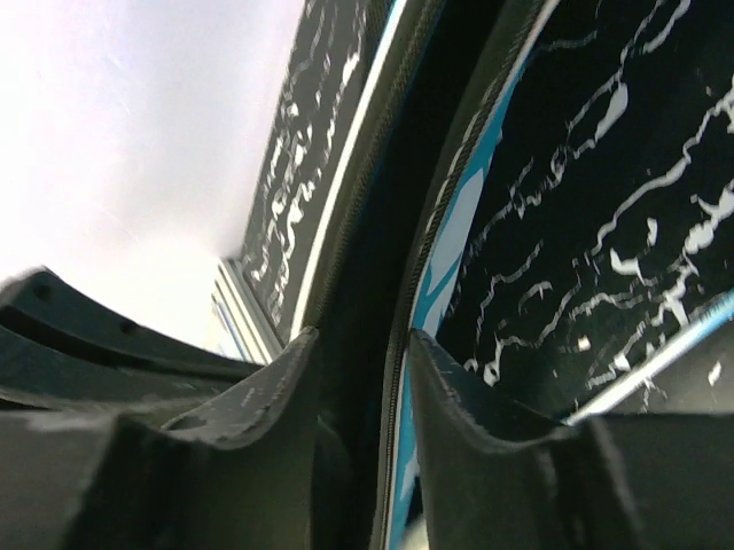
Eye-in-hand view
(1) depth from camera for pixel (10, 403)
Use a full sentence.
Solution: In this image, the depth of pixel (10, 403) is roughly 14.3cm.
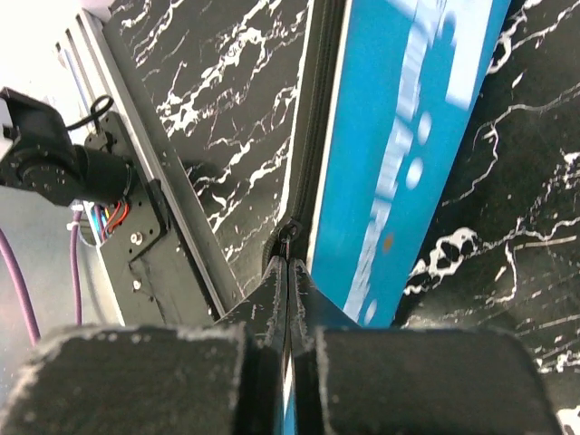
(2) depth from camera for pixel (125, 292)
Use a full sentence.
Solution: In this image, the depth of pixel (125, 292) is roughly 41.9cm.
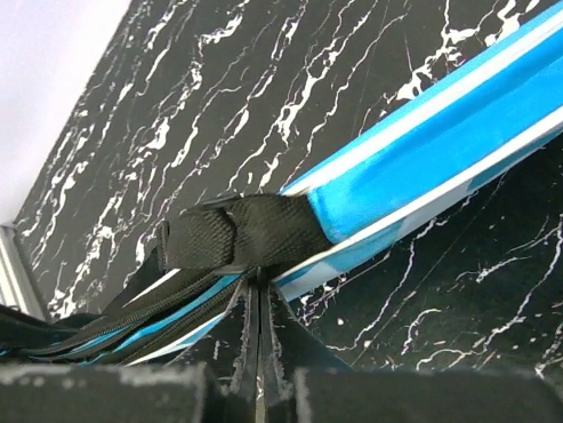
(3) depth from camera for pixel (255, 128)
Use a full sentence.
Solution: In this image, the depth of pixel (255, 128) is roughly 44.3cm.
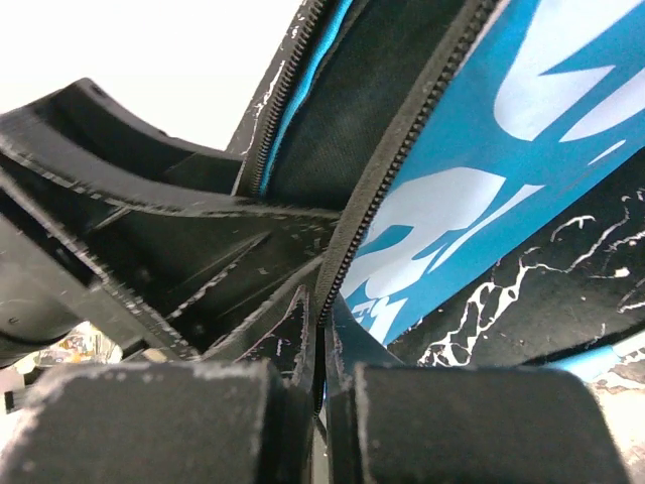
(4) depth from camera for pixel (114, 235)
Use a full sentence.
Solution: In this image, the depth of pixel (114, 235) is roughly 13.5cm.
